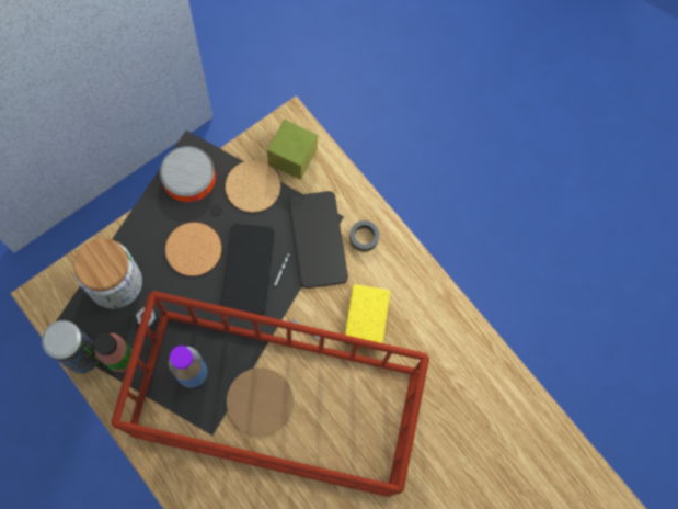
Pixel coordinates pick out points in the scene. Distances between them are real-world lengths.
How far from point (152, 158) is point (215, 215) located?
0.82m

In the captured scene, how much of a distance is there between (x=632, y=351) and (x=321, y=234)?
102.0 centimetres

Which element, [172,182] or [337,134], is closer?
[172,182]

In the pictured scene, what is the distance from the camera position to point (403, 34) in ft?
7.59

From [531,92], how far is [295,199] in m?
1.07

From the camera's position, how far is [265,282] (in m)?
1.39

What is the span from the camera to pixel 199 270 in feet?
4.57

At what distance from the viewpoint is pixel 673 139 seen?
2257 mm

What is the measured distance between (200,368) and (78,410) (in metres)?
0.86

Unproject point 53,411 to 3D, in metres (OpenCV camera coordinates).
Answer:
(-0.641, 0.353, 1.996)

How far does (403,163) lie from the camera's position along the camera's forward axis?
220.7 centimetres

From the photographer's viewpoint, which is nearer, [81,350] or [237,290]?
[81,350]

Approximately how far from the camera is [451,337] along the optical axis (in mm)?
1384

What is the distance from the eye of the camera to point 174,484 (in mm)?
1302

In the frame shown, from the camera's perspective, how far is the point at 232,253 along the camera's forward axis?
1.40m

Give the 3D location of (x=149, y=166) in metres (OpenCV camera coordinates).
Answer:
(-0.464, -0.216, 2.177)

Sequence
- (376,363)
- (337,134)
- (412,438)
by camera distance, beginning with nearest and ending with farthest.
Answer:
(412,438) → (376,363) → (337,134)

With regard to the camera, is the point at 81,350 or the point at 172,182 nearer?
the point at 81,350

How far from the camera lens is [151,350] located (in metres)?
1.35

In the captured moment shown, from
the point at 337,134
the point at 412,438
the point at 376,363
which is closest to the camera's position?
the point at 412,438

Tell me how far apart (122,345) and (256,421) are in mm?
230

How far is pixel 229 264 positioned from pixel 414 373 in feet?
1.09

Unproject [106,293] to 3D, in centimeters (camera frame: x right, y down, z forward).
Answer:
(-33.6, 5.6, 128.6)
